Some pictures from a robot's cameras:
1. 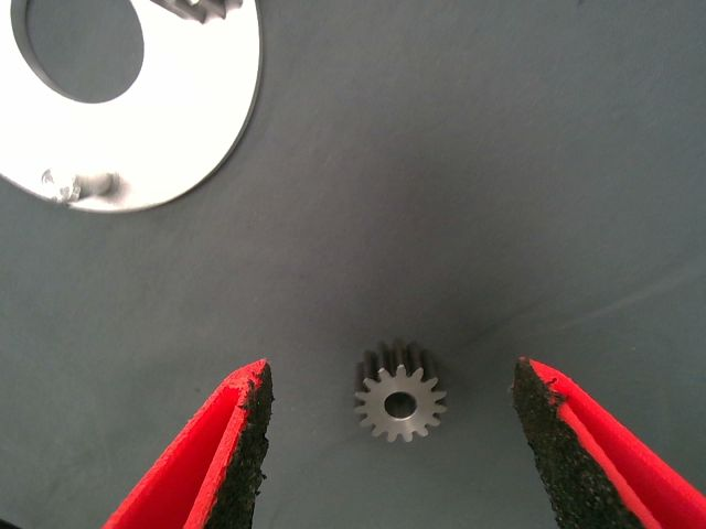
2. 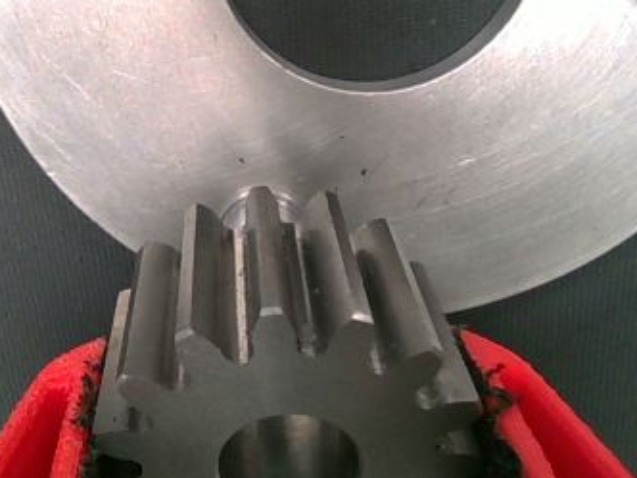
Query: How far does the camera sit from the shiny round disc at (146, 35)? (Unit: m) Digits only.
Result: 0.116
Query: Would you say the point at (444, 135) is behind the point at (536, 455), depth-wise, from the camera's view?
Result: yes
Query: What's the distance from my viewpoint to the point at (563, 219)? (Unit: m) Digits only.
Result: 0.135
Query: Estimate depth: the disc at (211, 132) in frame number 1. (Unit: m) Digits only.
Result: 0.174
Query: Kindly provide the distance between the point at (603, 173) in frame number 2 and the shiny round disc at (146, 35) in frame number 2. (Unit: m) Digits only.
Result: 0.080
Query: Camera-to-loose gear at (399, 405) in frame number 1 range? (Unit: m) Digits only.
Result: 0.199
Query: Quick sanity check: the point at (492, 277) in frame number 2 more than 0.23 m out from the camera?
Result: no
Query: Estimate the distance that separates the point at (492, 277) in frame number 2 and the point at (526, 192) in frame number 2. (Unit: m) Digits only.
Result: 0.017
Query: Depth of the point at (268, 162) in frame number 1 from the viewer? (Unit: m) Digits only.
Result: 0.182
